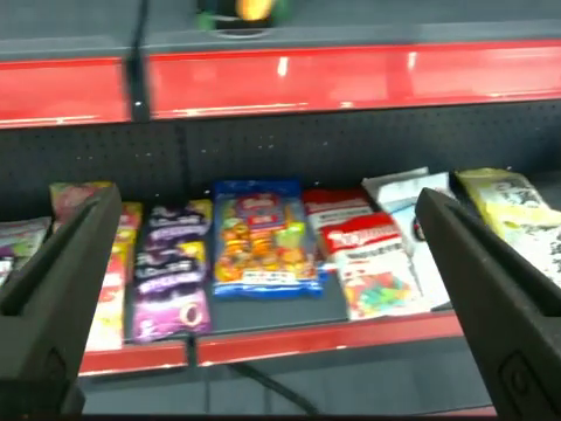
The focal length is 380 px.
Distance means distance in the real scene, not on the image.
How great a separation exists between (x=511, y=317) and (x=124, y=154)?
24.92 inches

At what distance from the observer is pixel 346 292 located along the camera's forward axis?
0.60m

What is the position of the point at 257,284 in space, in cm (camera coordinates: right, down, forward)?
(-3.6, 11.1, 57.2)

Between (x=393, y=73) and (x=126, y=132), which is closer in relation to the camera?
(x=393, y=73)

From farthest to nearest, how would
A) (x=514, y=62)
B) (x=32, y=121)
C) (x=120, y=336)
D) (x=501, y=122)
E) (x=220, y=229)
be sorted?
1. (x=501, y=122)
2. (x=220, y=229)
3. (x=120, y=336)
4. (x=514, y=62)
5. (x=32, y=121)

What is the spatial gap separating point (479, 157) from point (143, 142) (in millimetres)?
644

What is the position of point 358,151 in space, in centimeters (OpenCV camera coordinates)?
(13.8, -10.6, 72.9)

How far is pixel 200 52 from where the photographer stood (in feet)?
0.80

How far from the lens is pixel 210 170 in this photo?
0.69 m

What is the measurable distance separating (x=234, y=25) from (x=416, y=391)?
0.92 meters

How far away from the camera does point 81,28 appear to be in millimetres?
261

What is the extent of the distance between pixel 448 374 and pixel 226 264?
2.208 ft

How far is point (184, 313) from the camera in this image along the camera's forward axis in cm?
54.4

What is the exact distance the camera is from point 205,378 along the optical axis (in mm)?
862

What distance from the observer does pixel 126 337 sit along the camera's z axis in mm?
527

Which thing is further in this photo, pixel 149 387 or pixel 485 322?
pixel 149 387

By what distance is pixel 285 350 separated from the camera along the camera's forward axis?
576mm

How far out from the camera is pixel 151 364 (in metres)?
0.53

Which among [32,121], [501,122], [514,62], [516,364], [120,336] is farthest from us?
[501,122]

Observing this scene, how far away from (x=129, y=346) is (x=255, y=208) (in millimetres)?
291

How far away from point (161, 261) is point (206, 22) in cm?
42.3

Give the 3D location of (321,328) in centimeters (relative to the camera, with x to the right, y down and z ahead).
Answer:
(5.7, 17.0, 56.6)

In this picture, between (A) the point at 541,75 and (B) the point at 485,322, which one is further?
(A) the point at 541,75
